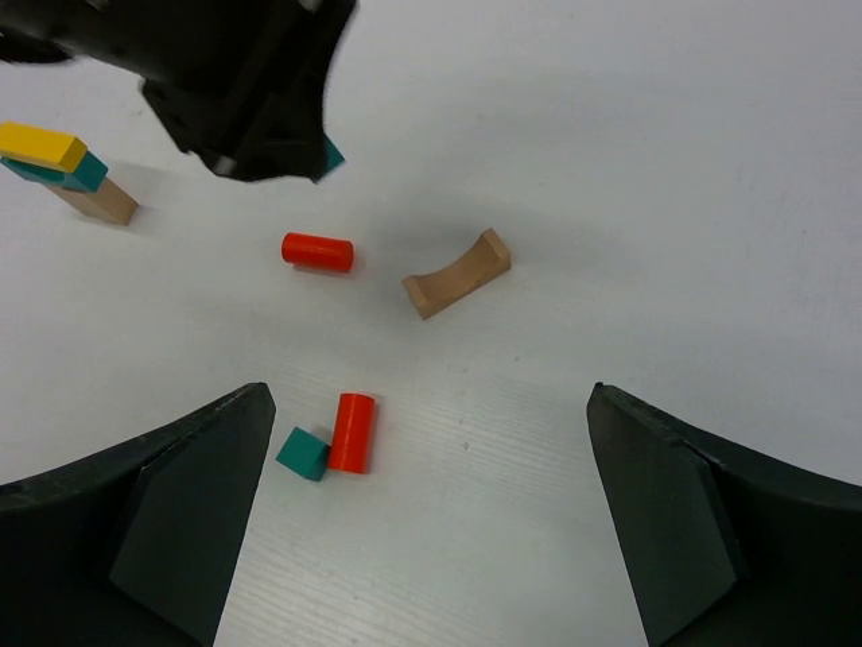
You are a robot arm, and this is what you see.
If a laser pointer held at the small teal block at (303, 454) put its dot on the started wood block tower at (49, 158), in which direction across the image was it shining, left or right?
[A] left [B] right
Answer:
[A] left
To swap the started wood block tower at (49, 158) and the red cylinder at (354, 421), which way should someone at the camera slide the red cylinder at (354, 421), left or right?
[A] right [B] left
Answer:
[B] left
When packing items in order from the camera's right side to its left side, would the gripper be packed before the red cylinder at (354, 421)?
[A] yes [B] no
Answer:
[A] yes
